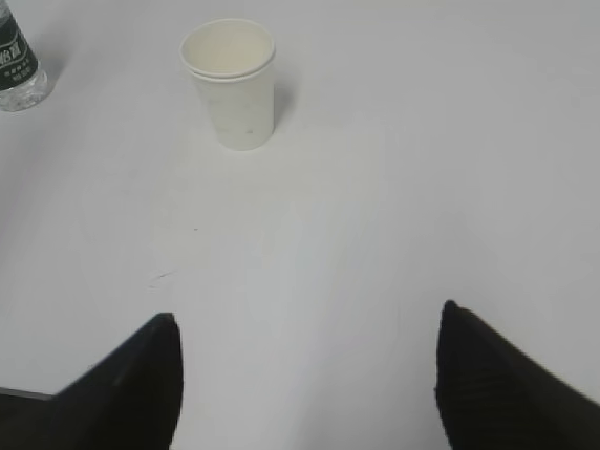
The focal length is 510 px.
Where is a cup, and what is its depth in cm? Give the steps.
Location: (231, 81)
Edge pixels: (201, 99), (271, 66)
Apparent size = sqrt((271 - 201)^2 + (99 - 66)^2) = 77 px
Physical size: about 6.2 cm
Depth = focal length * physical size / apparent size = 510 * 6.2 / 77 = 41.1 cm
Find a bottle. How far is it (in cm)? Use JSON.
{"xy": [8, 62], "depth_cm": 46.1}
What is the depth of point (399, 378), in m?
0.33
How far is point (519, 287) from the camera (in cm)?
36.9
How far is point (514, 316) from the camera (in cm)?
35.6
